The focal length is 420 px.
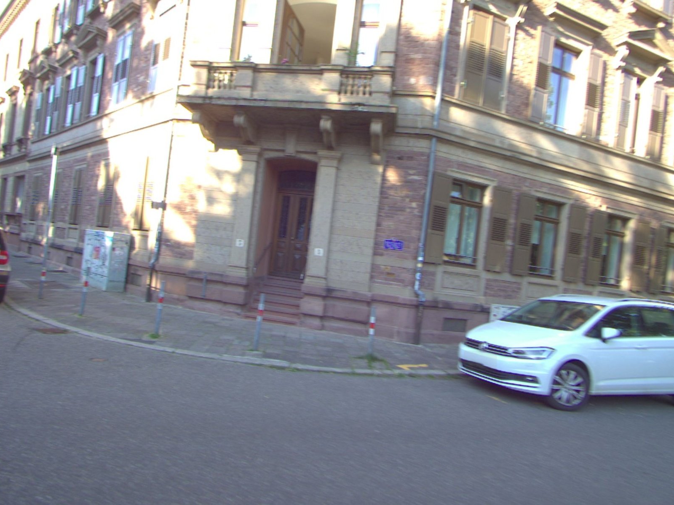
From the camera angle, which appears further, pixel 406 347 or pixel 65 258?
pixel 65 258

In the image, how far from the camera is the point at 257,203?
1014 cm

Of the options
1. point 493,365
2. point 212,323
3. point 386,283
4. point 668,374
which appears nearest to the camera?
point 493,365

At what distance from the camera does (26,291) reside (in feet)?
33.1

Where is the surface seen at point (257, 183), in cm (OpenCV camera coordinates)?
(-196, -163, 1013)

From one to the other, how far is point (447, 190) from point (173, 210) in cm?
676

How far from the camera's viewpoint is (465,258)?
36.3ft

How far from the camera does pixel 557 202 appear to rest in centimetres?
1141

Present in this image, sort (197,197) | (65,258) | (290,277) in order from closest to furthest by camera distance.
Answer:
(197,197)
(290,277)
(65,258)

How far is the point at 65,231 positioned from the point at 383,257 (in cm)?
1284

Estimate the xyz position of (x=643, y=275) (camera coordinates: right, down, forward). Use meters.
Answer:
(8.94, 0.66, 12.66)

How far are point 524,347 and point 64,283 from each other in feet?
41.5

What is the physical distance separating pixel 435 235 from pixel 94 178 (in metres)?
11.6

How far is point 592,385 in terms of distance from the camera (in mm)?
6055

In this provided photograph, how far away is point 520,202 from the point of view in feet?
35.1

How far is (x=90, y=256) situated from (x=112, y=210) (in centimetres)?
159

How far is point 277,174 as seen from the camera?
11.4 meters

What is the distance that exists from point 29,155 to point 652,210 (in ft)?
83.8

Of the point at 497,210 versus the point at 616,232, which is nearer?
the point at 497,210

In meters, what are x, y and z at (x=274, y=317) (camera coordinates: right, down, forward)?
(-1.52, 1.51, 9.87)

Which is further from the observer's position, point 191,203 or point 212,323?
point 191,203

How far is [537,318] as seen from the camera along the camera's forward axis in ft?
23.3

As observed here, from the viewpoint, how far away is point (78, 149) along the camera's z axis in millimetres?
14967
